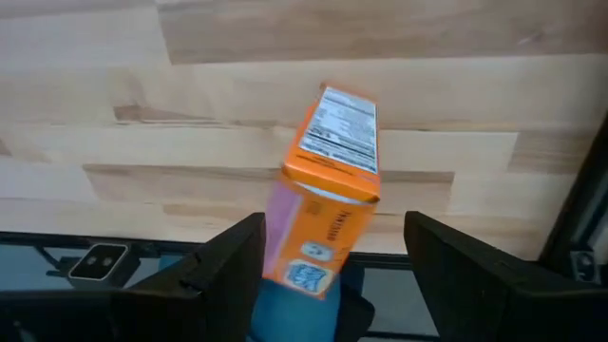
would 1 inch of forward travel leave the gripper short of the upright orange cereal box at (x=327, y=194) nope
